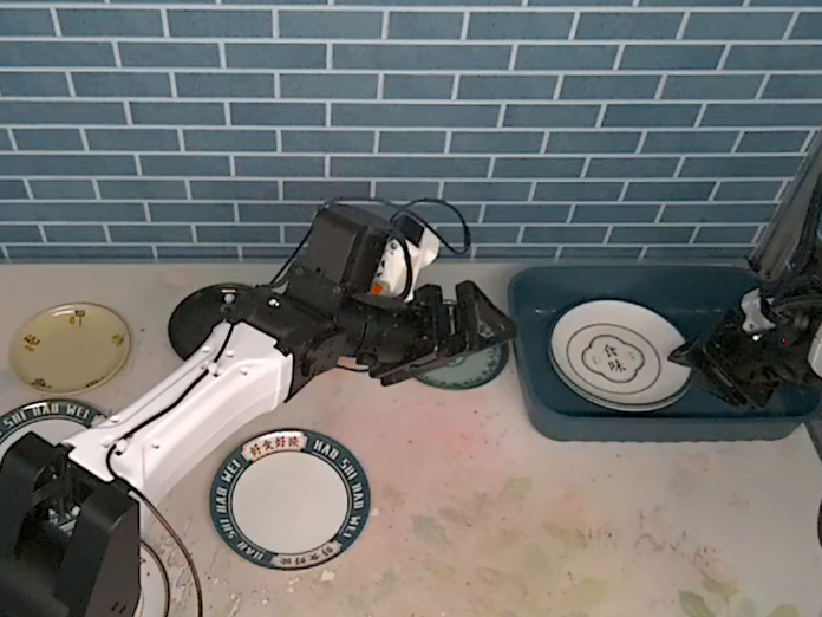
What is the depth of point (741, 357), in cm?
93.3
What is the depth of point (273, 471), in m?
1.023
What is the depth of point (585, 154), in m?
1.146
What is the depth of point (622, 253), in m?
1.292
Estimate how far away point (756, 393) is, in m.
0.962
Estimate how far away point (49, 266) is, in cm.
127.9
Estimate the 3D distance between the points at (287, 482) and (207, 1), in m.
0.558
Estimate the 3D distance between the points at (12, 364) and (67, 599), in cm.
66.4
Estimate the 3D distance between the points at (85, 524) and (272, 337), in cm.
20.9
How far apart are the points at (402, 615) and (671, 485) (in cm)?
36.6
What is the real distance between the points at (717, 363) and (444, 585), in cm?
38.3
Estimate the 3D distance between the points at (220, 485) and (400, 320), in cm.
35.0
